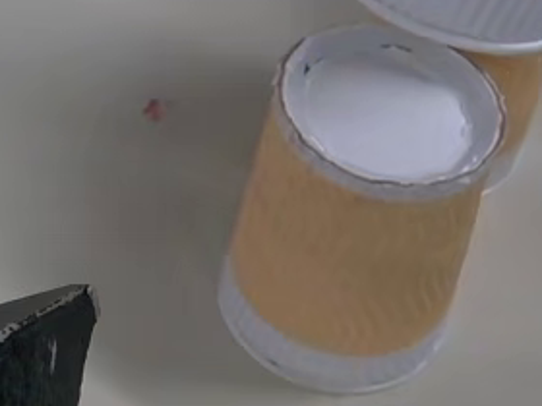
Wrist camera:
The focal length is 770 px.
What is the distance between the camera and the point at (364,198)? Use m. 0.173 meters
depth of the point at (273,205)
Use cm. 19.2 centimeters
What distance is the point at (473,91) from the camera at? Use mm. 187 millimeters
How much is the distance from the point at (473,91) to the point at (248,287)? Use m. 0.079 meters
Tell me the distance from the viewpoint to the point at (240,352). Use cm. 23.1 centimeters
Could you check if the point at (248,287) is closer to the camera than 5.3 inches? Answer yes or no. No
